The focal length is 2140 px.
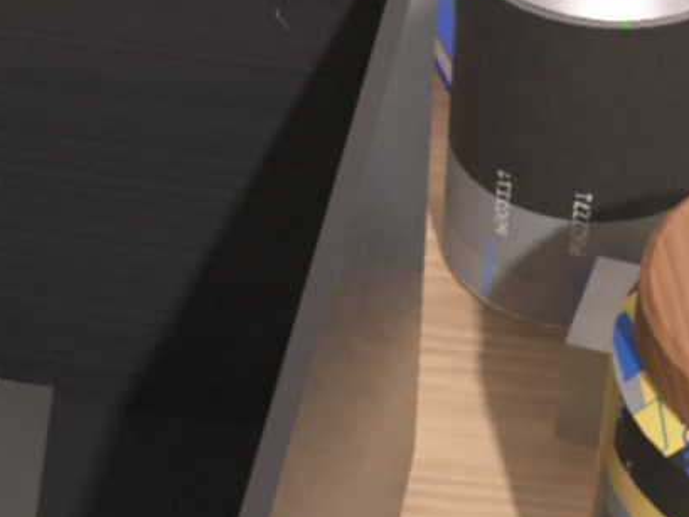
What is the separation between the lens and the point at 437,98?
663 millimetres

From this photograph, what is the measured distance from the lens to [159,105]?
0.487 m

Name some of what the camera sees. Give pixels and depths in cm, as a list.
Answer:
- can (585, 71): 52.3 cm

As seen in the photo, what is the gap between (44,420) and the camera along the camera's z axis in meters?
0.440

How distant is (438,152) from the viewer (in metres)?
0.643

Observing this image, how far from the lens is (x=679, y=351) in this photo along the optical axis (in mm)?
400
